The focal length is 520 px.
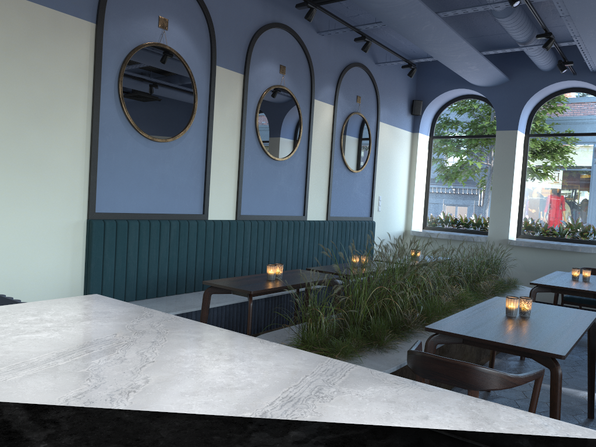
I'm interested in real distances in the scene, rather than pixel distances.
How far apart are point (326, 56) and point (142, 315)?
5.89 m

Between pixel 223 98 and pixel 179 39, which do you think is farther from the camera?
pixel 223 98

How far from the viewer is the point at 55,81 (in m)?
3.81

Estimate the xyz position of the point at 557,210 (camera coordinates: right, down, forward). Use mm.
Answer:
(4064, -205, 8089)

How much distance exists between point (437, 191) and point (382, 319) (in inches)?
247

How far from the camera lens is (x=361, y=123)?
7.47 m

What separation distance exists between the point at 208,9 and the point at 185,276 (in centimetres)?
257

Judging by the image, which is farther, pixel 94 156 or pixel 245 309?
pixel 245 309

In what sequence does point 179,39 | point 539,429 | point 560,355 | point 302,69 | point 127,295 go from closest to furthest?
point 539,429 < point 560,355 < point 127,295 < point 179,39 < point 302,69

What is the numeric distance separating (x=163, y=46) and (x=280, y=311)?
9.09 feet

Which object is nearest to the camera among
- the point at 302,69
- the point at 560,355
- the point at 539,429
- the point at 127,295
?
the point at 539,429

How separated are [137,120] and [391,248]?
5337 millimetres

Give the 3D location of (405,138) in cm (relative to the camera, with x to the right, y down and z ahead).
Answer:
(183, -145, 876)

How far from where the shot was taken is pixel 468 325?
2.96 m

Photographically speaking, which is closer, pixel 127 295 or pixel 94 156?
pixel 94 156

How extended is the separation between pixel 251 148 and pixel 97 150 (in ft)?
6.14

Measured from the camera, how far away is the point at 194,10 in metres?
4.82

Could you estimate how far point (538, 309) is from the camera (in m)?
3.57

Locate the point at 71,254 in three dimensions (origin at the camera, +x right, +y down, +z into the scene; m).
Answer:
(-1.76, 0.24, 4.02)

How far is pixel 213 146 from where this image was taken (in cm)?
515

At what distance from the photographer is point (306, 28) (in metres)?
6.25

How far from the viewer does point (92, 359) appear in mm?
942

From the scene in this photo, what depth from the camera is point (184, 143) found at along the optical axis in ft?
15.9
